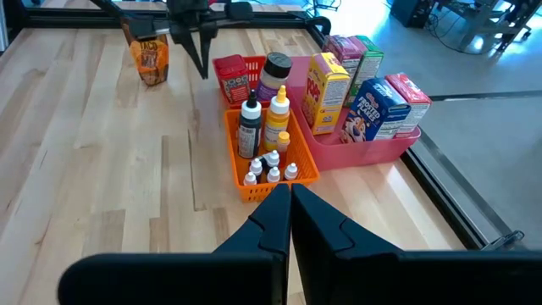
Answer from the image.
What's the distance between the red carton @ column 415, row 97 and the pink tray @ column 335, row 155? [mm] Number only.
142
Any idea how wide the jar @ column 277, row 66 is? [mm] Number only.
43
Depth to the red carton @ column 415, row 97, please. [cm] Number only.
39.9
